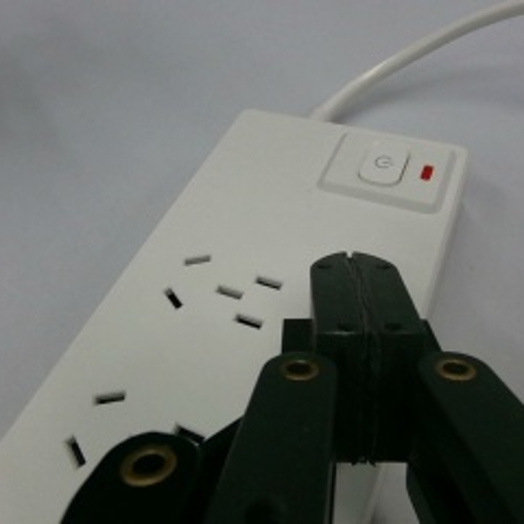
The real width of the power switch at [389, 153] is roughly 12 millimetres.
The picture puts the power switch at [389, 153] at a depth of 152 millimetres.
